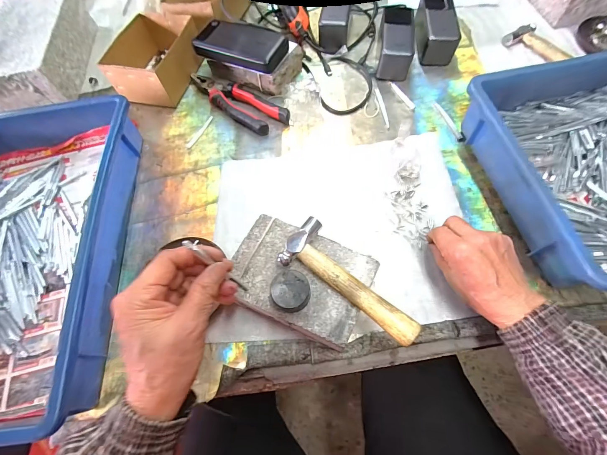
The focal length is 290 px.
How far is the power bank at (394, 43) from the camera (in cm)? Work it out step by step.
Edges: (401, 5), (392, 81)
Physical size parallel to the image plane ≈ 13.6 cm
Size in the image = √((401 - 392)² + (81 - 5)²) = 77 px
Distance from the camera = focal length · physical size / size in the image = 290 · 13.6 / 77 = 51.2 cm
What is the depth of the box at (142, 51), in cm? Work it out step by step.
Edges: (98, 61), (202, 61)
Physical size parallel to the image plane ≈ 18.6 cm
Size in the image = 202 - 98 = 104 px
Distance from the camera = focal length · physical size / size in the image = 290 · 18.6 / 104 = 51.9 cm
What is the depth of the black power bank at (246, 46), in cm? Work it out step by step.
Edges: (199, 33), (285, 56)
Physical size parallel to the image plane ≈ 15.1 cm
Size in the image = √((285 - 199)² + (56 - 33)²) = 89 px
Distance from the camera = focal length · physical size / size in the image = 290 · 15.1 / 89 = 49.2 cm
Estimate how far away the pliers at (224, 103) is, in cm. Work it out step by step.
Edges: (190, 77), (287, 125)
Physical size parallel to the image plane ≈ 18.7 cm
Size in the image = √((287 - 190)² + (125 - 77)²) = 108 px
Distance from the camera = focal length · physical size / size in the image = 290 · 18.7 / 108 = 50.2 cm
